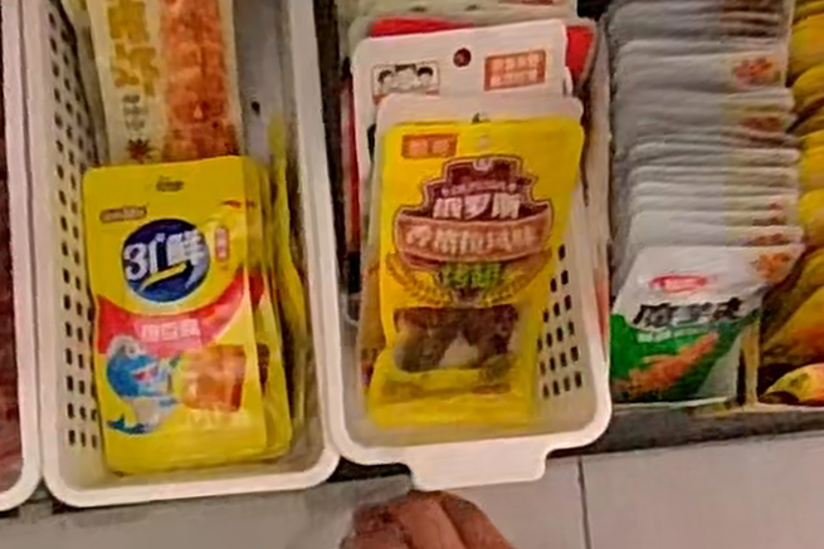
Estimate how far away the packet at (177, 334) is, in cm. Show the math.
Edge pixels: (167, 163), (189, 472)
Physical size ≈ 15.0 cm
Apparent size = sqrt((189 - 167)^2 + (472 - 163)^2) = 310 px
Focal length ≈ 970 px
Depth = focal length * physical size / apparent size = 970 * 15.0 / 310 = 46.9 cm
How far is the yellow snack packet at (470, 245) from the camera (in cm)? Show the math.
Edge pixels: (484, 100), (448, 429)
Physical size ≈ 15.8 cm
Apparent size = sqrt((484 - 448)^2 + (429 - 100)^2) = 331 px
Depth = focal length * physical size / apparent size = 970 * 15.8 / 331 = 46.3 cm
